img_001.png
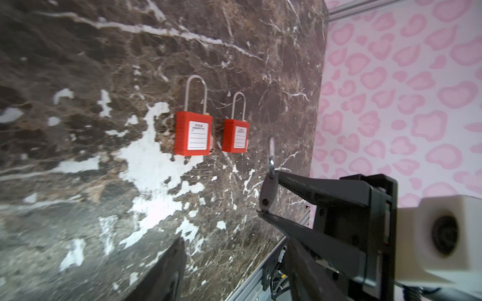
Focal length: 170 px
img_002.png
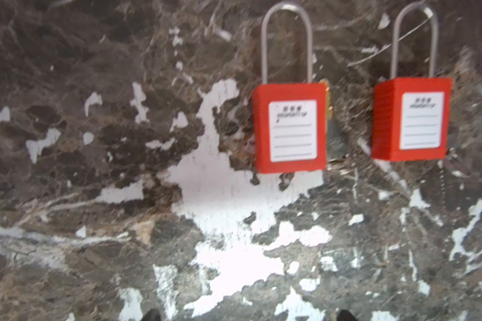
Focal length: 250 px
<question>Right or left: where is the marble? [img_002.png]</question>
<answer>left</answer>
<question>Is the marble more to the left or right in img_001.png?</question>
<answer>left</answer>
